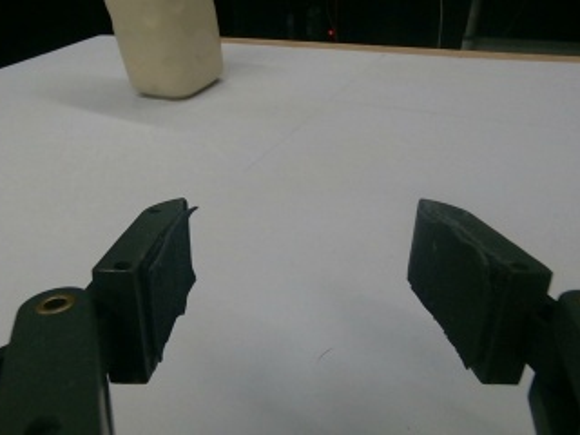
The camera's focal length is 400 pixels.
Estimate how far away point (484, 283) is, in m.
0.075
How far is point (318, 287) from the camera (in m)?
0.178
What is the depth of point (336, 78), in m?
0.392
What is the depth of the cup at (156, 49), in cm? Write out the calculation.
True span ≈ 9.5 cm
Opposite edges: (120, 49), (220, 49)
Span in the image = 220 − 120 = 100 px
Distance from the camera = focal length × true span / span in the image = 400 × 9.5 / 100 = 38.0 cm
